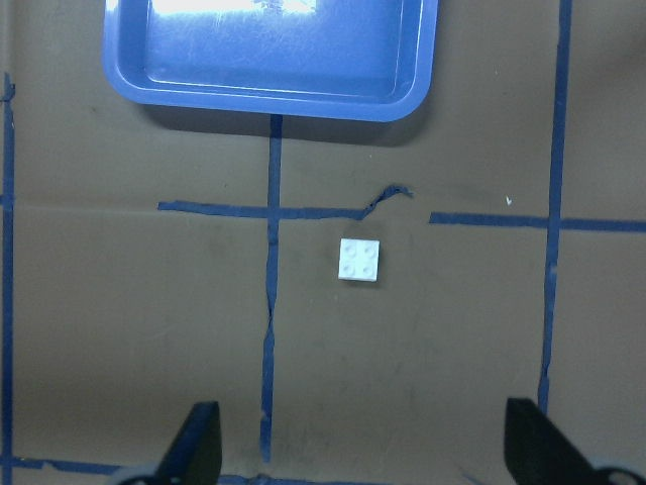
1. Is the surface at 96,384 more than 20 centimetres from where the picture was taken?
yes
2. Check whether the distance from the camera to the surface at 230,150 exceeds 20 centimetres.
yes
3. Let me check the distance from the surface at 188,283 to the surface at 230,150. Reply in plain English.
roughly 12.3 centimetres
4. I want to know how far the surface at 188,283 is from the camera. Reply in plain English.
That's 41.4 centimetres.
5. How far into the scene is the surface at 255,202, counting from the camera? Reply in plain English.
40.8 centimetres or so.
6. The surface at 531,32 and the surface at 623,298: distance? Reply in plain English.
My estimate is 23.7 centimetres.
